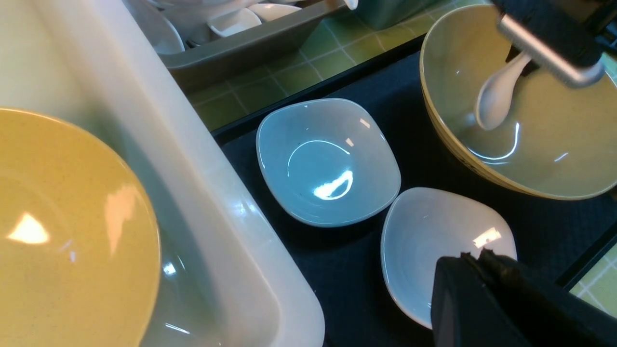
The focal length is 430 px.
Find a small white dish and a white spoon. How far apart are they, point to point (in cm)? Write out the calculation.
Small white dish: at (328, 166), depth ~ 42.6 cm
White spoon: at (493, 102), depth ~ 42.4 cm
Offset across the image ~ 17.1 cm
Depth offset = 42.6 - 42.4 = 0.2 cm
Distance = sqrt(offset across the image**2 + depth offset**2) = sqrt(17.1**2 + 0.2**2) = 17.1 cm
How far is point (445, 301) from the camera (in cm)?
10.4
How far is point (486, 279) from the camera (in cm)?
10.1
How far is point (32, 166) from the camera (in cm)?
31.5
